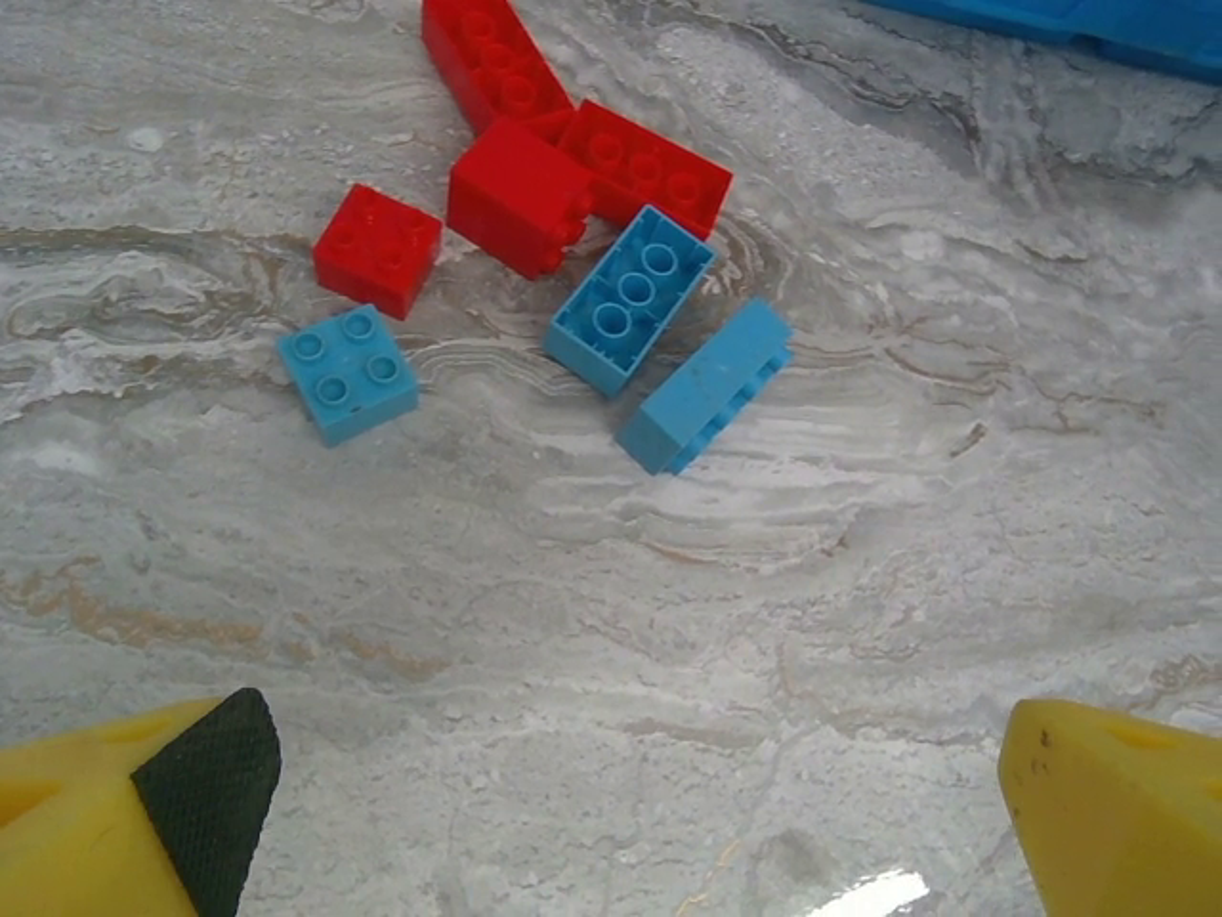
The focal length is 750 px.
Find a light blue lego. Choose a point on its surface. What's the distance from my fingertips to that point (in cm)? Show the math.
Where the fingertips would meet: pixel (630, 741), depth ≈ 9.3 cm
Light blue lego: pixel (604, 333), depth ≈ 25.1 cm
Ahead = object depth - fingertip depth = 25.1 - 9.3 = 15.8 cm
Right of the fingertips ≈ -0.7 cm
Down from the fingertips ≈ -7.7 cm
Distance = √(ahead² + right² + down²) = √(15.8² + (-0.7)² + (-7.7)²) = 17.6 cm
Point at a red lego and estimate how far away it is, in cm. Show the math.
Pixel: (375, 253)
Edge pixels: (328, 228), (426, 274)
Size in the image = √((426 - 328)² + (274 - 228)²) = 108 px
Physical size ≈ 3.3 cm
Depth = focal length · physical size / size in the image = 750 · 3.3 / 108 = 22.9 cm
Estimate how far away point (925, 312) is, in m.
0.32
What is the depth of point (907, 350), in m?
0.31
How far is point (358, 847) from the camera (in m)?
0.20
